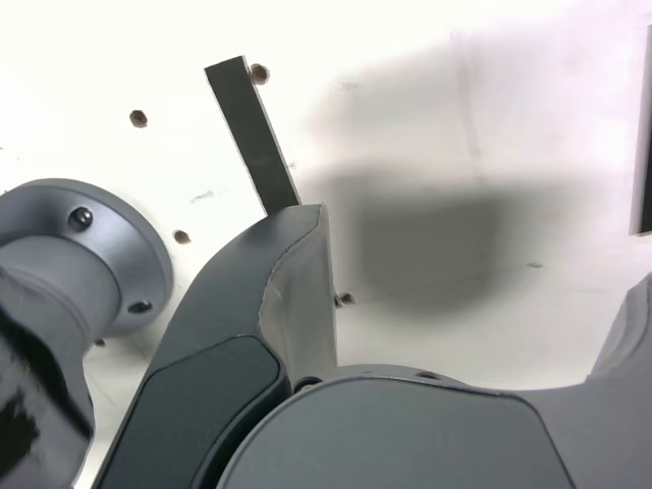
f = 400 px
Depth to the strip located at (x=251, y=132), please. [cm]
19.5 cm
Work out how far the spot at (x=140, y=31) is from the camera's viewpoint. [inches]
6.8 in
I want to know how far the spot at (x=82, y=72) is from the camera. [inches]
7.2 in
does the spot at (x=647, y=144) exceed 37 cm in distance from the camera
No
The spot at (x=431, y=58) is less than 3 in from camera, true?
No
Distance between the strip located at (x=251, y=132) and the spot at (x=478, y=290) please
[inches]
6.3 in
